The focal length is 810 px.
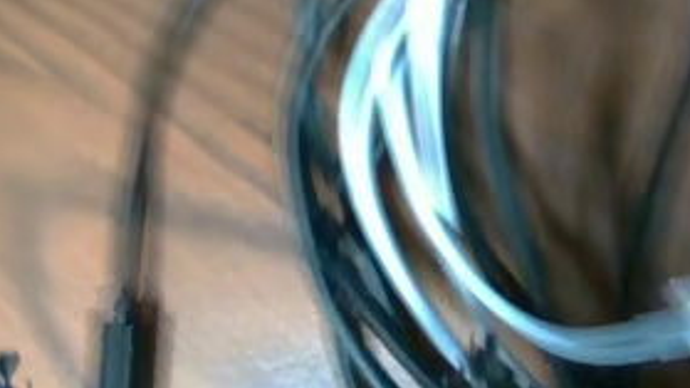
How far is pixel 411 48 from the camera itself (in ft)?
0.561

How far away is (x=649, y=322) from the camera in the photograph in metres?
0.161

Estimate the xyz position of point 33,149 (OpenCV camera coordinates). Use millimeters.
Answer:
(-93, -13, 229)

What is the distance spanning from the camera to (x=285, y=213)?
19.4 cm

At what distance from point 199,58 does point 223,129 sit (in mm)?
23

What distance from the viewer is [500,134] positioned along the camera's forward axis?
17.8 centimetres

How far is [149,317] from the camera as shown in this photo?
202 millimetres

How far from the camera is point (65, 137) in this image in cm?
22.5

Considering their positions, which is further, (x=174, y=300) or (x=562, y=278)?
(x=174, y=300)

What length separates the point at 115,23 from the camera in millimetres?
227

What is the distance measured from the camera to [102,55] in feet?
0.742

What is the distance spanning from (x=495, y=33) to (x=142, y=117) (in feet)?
0.315

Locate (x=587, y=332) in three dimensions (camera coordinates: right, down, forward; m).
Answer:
(0.046, 0.026, 0.164)

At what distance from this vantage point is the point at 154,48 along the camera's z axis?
0.219 metres

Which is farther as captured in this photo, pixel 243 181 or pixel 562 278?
pixel 243 181

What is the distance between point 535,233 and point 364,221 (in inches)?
1.39

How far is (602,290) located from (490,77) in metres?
0.049

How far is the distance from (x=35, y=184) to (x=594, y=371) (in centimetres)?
15.6

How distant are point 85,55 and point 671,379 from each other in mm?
170

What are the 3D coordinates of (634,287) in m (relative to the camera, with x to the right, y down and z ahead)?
(0.054, 0.018, 0.163)
